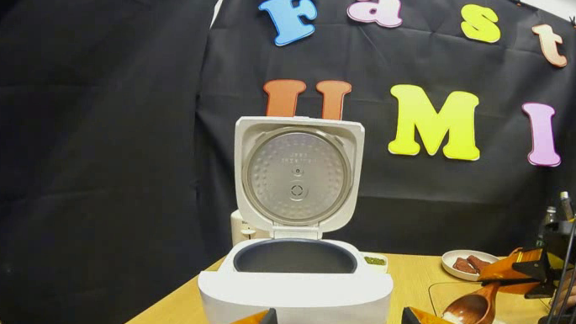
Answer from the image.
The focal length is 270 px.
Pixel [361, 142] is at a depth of 45.9 cm.
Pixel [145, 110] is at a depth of 79.7 cm.
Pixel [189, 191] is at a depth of 94.9 cm.
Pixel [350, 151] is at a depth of 46.6 cm.
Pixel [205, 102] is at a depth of 99.9 cm.
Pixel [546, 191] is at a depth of 66.9 cm.
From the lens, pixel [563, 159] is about 63.1 cm away.
